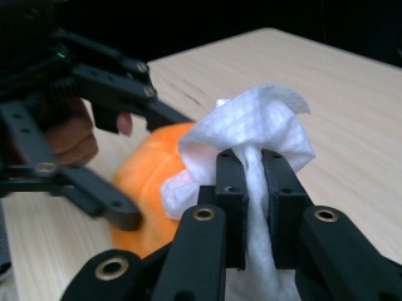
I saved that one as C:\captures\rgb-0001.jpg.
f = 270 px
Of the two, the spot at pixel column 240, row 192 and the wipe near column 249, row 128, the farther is the wipe near column 249, row 128.
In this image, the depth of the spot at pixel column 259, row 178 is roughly 3.4 in.
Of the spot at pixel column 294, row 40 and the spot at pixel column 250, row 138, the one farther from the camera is the spot at pixel column 294, row 40.
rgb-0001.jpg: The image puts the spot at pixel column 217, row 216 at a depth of 2.6 in.
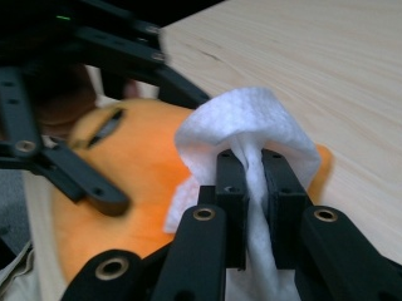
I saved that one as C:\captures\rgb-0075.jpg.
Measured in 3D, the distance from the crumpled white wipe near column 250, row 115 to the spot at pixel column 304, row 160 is 1.2 in.
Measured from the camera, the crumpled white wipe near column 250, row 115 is 3.7 in away.
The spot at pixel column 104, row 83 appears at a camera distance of 7.4 in.
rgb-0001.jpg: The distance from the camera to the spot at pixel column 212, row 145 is 4.0 in.
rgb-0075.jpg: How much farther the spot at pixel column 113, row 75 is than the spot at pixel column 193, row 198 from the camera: 3.0 in.
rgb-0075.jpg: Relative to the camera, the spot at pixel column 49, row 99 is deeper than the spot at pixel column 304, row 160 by 2.7 in.
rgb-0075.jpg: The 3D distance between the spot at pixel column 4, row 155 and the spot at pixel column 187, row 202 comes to 3.4 in.
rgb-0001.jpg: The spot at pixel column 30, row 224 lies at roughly 10.7 in from the camera.
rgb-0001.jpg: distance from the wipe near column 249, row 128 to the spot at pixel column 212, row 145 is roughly 0.6 in
